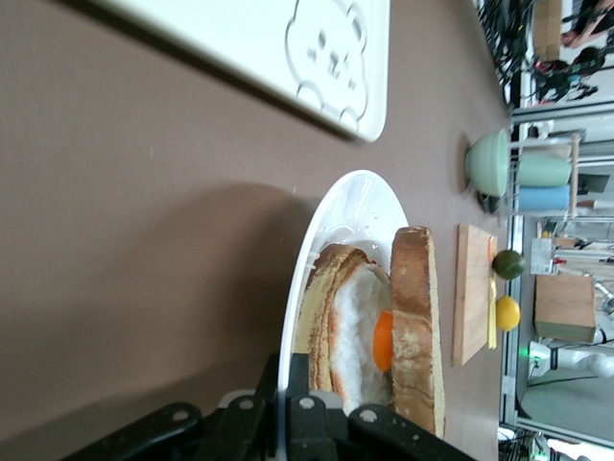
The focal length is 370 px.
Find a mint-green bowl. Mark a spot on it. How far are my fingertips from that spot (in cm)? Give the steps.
Where the fingertips would meet: pixel (286, 375), depth ≈ 16.4 cm
Mint-green bowl: pixel (486, 162), depth ≈ 64.7 cm
Ahead = object depth − fingertip depth = 64.7 − 16.4 = 48.3 cm
Right of the fingertips ≈ 32.0 cm
Down from the fingertips ≈ -18.8 cm
Total distance = √(ahead² + right² + down²) = √(48.3² + 32.0² + (-18.8)²) = 60.9 cm
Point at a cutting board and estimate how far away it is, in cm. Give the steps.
Pixel: (472, 300)
Opposite edges: (472, 355), (477, 227)
Size in pixels = √((477 − 472)² + (355 − 227)²) = 128 px
Actual size ≈ 23.9 cm
Distance = focal length × actual size ÷ size in pixels = 370 × 23.9 ÷ 128 = 69.1 cm
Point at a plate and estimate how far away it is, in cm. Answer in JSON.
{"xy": [359, 213], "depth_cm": 22.3}
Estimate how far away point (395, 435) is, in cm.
10.0
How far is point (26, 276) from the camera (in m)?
0.124
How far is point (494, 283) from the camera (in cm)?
87.9
